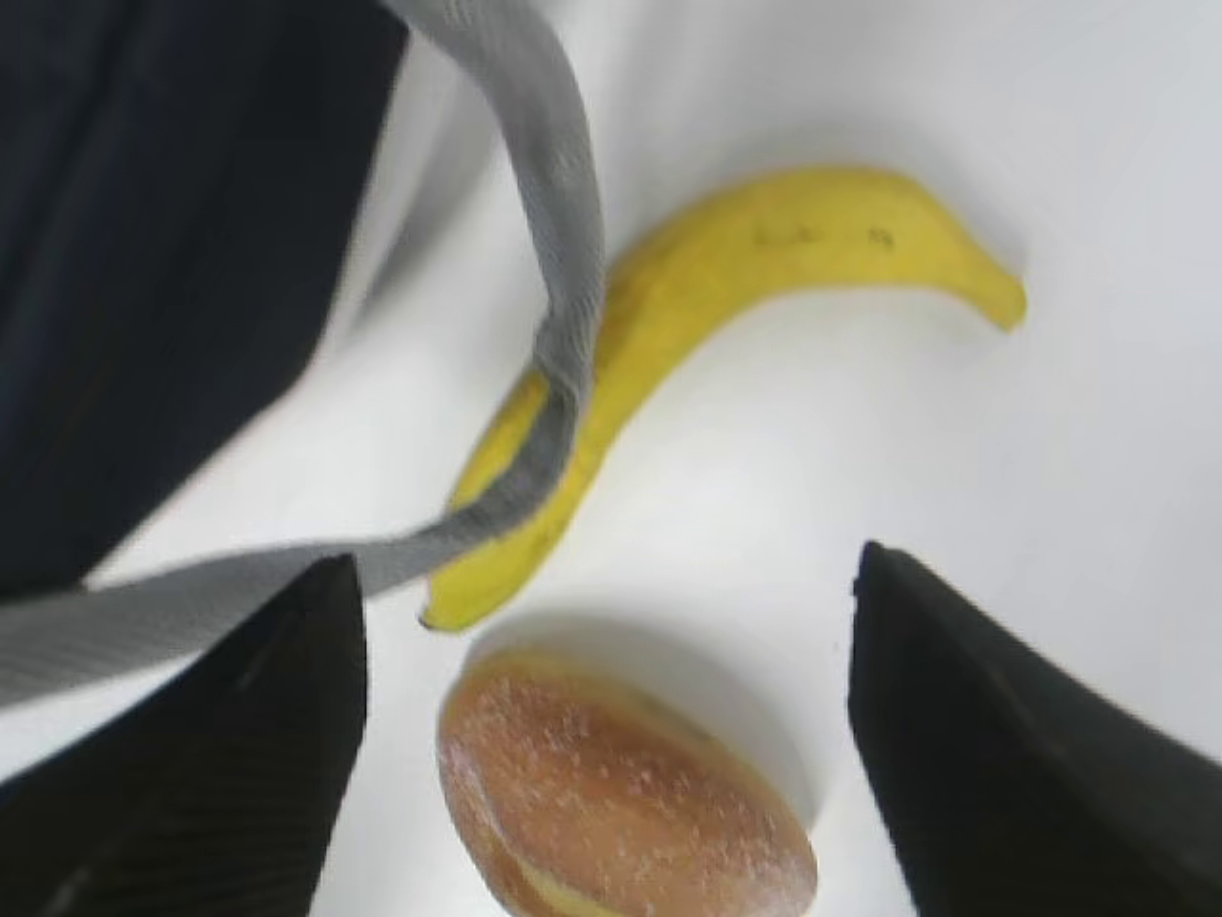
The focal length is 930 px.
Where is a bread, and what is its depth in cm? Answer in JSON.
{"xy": [596, 807], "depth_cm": 24.0}
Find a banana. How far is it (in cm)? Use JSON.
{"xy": [778, 234], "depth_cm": 26.9}
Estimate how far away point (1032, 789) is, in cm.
7.5
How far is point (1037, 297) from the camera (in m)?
0.28
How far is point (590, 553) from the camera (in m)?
0.29
